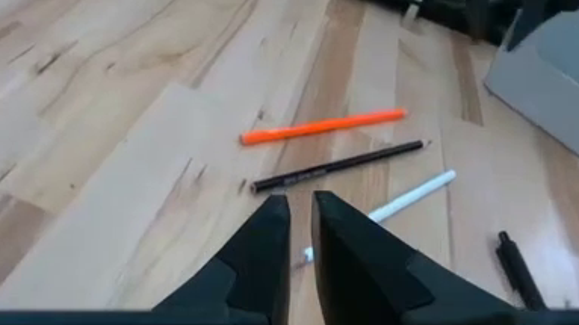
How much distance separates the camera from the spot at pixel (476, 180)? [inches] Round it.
16 in.
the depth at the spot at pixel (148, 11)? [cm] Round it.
43 cm.
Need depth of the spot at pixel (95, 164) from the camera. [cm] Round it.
28 cm.
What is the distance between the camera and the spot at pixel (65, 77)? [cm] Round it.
33 cm.
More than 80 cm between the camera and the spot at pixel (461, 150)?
No.
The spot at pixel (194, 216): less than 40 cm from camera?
Yes.
